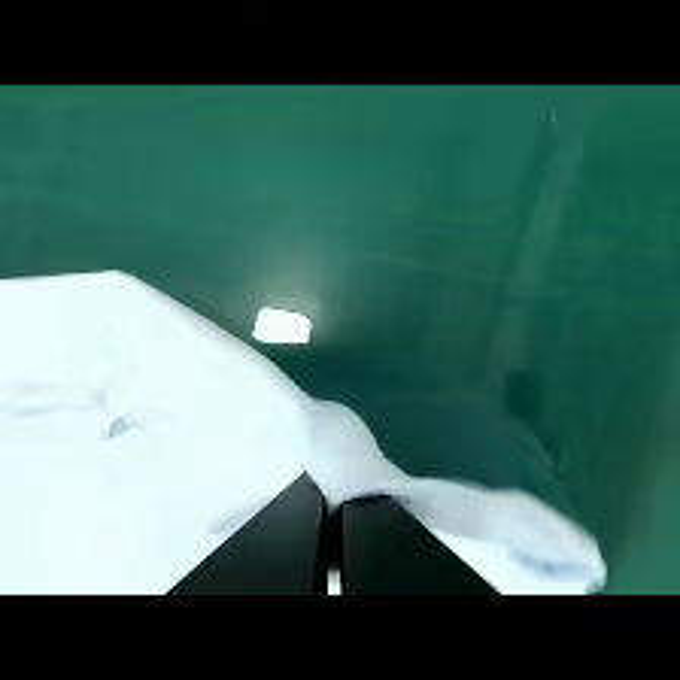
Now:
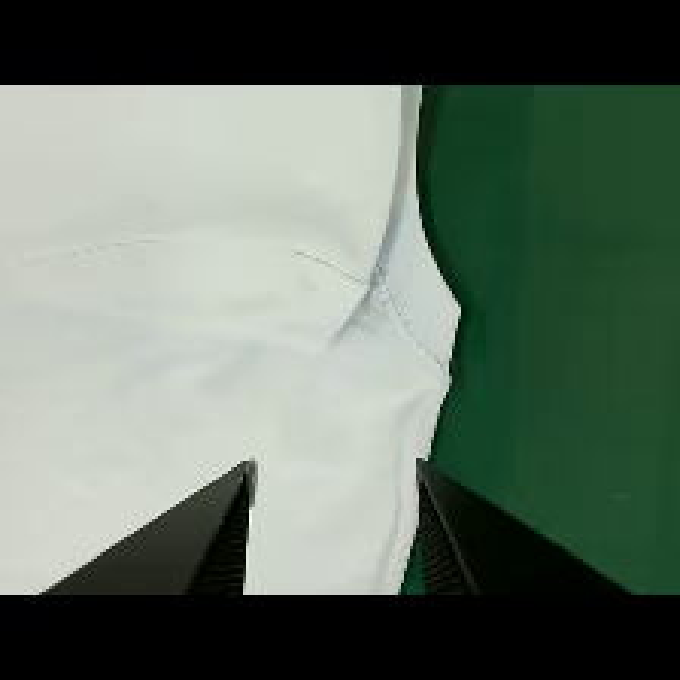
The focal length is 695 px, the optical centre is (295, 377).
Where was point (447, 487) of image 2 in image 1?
on the gripper
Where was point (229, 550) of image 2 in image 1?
on the gripper
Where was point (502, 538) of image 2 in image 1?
on the gripper
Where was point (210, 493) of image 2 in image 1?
on the gripper
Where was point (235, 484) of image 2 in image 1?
on the gripper
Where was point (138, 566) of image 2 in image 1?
on the gripper
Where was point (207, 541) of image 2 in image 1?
on the gripper
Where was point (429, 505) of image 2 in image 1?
on the gripper
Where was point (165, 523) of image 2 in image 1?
on the gripper
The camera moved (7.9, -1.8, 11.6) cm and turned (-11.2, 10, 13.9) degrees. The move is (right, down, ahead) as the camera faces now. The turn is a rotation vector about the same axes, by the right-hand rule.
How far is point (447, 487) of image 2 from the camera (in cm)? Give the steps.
Same point in image 1: it moves with the camera, so can't triangulate
Depth ~ 14.7 cm
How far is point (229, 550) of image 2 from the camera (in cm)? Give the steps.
Same point in image 1: it moves with the camera, so can't triangulate
Depth ~ 14.3 cm
